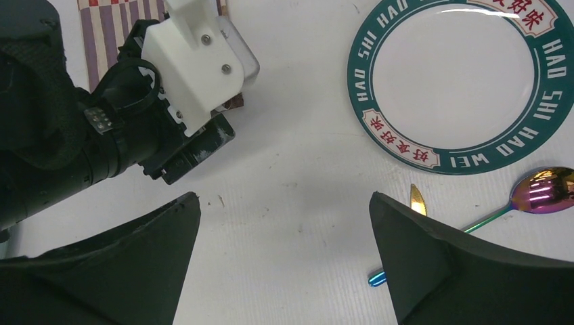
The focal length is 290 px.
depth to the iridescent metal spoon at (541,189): 26.4 cm.
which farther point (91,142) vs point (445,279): Point (91,142).
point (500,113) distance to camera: 28.6 cm.
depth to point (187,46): 17.2 cm.
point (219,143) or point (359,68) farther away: Point (359,68).
